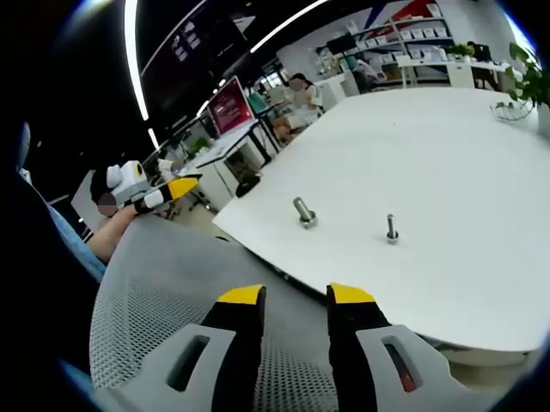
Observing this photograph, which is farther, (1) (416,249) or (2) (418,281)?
(1) (416,249)

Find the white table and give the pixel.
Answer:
[447,154]

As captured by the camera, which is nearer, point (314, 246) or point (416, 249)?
point (416, 249)

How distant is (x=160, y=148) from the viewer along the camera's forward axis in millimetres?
3970

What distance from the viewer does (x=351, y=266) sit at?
0.27m

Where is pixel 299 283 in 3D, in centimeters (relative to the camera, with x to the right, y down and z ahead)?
(2.3, 13.5, 30.0)

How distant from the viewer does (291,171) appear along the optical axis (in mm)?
613

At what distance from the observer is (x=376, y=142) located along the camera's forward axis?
1.585 feet

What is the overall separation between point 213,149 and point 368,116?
0.79m

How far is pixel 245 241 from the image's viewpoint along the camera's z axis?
45.6 centimetres

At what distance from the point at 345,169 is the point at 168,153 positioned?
5.11 metres

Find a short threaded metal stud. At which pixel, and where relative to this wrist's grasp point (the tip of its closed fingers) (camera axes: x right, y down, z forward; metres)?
[304,212], offset (0.026, -0.044, 0.249)

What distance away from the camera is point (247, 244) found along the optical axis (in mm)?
444

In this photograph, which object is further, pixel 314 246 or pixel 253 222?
pixel 253 222

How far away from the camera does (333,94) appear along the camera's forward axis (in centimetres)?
309.4

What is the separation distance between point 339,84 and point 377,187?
12.807 ft

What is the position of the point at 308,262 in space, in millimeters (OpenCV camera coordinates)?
(39, 99, 315)

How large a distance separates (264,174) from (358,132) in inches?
15.78

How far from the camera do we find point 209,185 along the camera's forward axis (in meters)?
2.38
